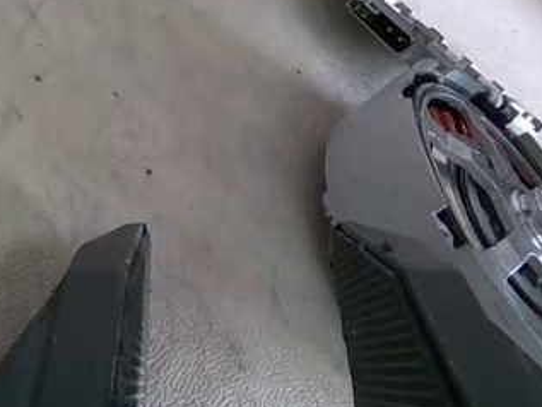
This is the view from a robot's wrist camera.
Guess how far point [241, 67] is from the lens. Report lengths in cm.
16.4
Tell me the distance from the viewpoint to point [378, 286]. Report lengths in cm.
10.0
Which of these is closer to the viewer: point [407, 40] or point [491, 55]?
point [407, 40]
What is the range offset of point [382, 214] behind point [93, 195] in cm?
4.9
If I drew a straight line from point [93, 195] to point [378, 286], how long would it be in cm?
4.7
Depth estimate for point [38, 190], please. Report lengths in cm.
10.1
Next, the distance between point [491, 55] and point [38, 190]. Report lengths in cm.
29.8
